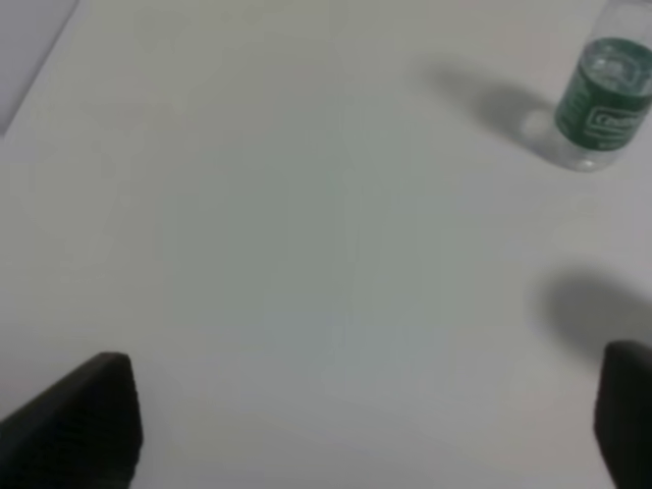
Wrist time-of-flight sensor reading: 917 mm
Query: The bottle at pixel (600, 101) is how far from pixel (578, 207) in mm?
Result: Roughly 78 mm.
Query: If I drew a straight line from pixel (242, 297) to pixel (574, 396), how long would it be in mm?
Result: Roughly 208 mm.
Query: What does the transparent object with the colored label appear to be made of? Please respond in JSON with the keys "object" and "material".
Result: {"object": "bottle", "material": "clear plastic"}
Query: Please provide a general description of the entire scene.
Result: The photo shows a pale, mostly empty surface with a clear bottle bearing a green label near the upper right corner. Two dark gripper fingers enter the view at the lower left and lower right, and soft shadows fall across the surface.
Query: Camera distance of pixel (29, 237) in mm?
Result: Roughly 425 mm.
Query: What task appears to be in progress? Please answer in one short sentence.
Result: The gripper may be approaching an object to pick it up, although nothing is being held yet.
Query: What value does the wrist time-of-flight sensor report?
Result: 917 mm
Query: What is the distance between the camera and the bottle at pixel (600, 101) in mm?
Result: Roughly 423 mm.
